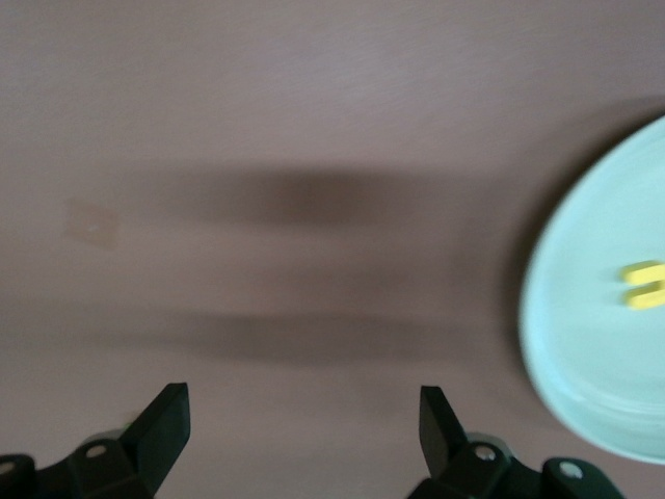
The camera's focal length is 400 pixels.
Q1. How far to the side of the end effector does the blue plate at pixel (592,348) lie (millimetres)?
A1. right 157 millimetres

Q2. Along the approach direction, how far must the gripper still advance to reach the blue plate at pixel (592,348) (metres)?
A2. 0.059 metres

